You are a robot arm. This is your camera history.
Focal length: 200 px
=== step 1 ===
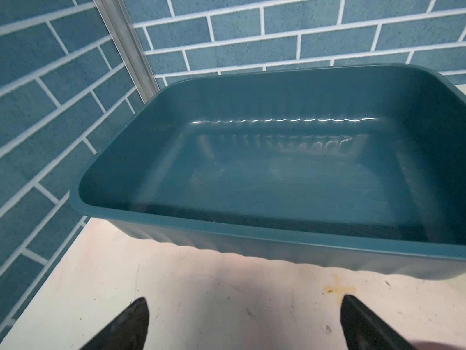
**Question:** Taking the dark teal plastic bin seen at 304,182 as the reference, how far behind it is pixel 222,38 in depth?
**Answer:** Roughly 14.9 centimetres

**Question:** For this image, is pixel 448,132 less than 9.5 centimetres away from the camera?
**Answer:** No

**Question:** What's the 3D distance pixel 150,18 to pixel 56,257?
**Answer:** Roughly 39.3 centimetres

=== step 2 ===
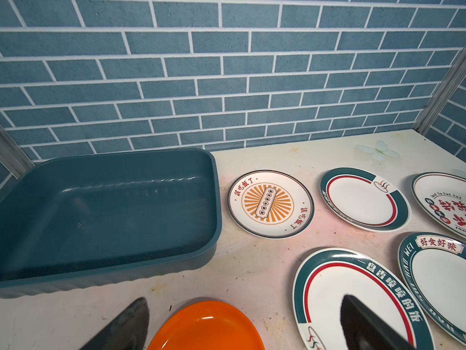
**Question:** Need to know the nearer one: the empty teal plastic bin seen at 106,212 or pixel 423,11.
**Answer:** The empty teal plastic bin seen at 106,212

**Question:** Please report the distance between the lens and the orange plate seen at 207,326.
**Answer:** Roughly 25.0 centimetres

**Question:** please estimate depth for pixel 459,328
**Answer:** Roughly 24.5 centimetres

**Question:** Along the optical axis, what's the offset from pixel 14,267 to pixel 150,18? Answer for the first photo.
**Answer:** Roughly 14.6 centimetres

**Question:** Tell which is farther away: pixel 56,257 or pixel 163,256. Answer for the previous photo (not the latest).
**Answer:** Pixel 56,257

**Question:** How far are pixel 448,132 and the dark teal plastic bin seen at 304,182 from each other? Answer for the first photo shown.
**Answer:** Roughly 14.3 centimetres

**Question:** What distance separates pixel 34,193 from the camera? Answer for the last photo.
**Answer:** Roughly 39.1 centimetres

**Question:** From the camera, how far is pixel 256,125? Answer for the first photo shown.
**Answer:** Roughly 32.6 centimetres

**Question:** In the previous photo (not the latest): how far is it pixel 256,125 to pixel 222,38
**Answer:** Roughly 17.2 centimetres

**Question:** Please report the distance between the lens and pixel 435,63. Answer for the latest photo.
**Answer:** Roughly 56.6 centimetres

